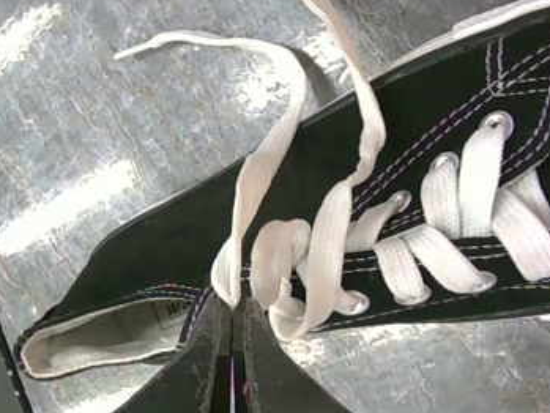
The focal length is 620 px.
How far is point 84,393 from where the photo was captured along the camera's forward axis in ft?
1.016

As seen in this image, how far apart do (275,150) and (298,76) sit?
0.049 metres

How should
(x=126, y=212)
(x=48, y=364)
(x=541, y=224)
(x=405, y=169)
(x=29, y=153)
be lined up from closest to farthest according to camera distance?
1. (x=541, y=224)
2. (x=405, y=169)
3. (x=48, y=364)
4. (x=126, y=212)
5. (x=29, y=153)

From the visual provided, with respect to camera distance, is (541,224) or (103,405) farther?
(103,405)

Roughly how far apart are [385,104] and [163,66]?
111mm

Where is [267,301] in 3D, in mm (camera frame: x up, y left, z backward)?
(-25, 2, -159)

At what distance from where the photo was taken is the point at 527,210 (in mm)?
153

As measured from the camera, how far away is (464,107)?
0.570 feet

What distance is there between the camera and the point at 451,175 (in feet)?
0.540

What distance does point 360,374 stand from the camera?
23.8cm

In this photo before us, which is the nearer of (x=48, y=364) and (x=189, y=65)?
(x=48, y=364)

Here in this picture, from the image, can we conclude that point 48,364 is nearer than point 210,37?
Yes

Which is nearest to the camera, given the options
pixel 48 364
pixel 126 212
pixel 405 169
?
pixel 405 169

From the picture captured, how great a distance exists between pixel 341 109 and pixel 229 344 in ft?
0.350

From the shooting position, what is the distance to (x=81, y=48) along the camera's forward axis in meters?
0.280

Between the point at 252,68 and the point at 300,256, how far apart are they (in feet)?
0.332

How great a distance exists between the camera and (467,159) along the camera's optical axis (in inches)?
6.38

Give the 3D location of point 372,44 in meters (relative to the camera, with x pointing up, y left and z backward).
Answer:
(0.056, -0.034, -0.219)

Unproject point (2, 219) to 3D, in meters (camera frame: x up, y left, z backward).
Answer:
(-0.007, 0.145, -0.320)

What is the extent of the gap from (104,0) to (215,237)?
0.413 ft

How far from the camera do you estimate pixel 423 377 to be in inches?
8.92

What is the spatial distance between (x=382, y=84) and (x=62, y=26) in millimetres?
167

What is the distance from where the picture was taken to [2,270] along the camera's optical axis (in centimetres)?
32.6
